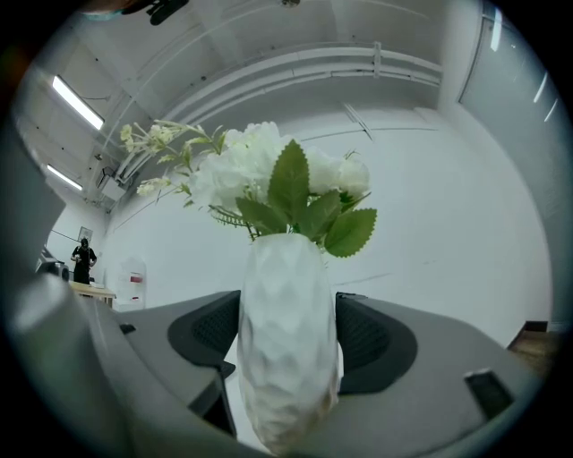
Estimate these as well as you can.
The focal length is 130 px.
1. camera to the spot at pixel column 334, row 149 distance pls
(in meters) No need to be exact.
1.00
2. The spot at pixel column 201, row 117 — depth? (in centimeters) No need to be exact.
121
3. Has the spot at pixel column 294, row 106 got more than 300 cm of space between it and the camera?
No
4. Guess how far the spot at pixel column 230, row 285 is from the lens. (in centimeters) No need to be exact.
82
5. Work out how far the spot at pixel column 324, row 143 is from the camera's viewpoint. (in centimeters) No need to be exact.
105
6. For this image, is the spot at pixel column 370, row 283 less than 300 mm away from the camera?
No
